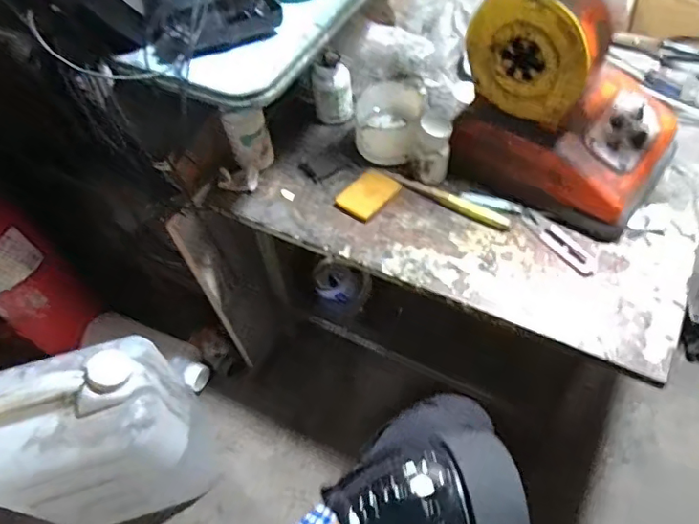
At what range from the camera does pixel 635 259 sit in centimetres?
57.2

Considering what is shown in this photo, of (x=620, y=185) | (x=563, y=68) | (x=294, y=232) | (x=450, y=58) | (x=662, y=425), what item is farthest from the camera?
(x=662, y=425)

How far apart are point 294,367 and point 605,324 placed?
22.16 inches

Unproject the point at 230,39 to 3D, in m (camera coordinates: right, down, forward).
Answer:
(-0.113, -0.214, 0.519)

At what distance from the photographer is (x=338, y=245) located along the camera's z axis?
61.7 centimetres

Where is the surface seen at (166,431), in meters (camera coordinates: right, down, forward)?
(-0.221, 0.206, 0.659)

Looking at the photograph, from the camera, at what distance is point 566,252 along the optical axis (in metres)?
0.584

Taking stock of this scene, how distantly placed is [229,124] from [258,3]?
159 millimetres

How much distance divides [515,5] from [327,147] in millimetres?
291

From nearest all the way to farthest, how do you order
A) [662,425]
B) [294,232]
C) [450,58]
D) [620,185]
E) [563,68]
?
1. [563,68]
2. [620,185]
3. [294,232]
4. [450,58]
5. [662,425]

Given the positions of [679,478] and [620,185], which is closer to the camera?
[620,185]

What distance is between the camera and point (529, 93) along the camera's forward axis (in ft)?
1.806

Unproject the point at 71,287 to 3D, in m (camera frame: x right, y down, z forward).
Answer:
(-0.444, 0.040, 0.875)

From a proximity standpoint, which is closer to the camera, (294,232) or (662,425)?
(294,232)

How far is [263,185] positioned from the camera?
0.674 meters

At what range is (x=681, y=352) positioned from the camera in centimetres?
90.1

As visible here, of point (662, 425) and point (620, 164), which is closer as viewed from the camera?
point (620, 164)

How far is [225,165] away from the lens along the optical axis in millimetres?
667

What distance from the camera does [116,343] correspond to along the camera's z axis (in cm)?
68.0

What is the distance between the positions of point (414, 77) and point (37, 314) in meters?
0.668

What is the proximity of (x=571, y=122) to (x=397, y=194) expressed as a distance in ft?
0.697

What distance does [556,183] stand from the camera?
57.3cm

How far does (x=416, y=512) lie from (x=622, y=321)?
38.1 cm
